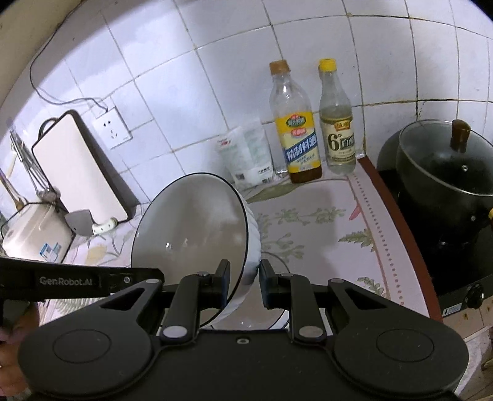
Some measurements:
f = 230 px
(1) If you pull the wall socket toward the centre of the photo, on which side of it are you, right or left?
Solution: Right
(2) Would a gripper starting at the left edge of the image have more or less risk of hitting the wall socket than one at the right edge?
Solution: More
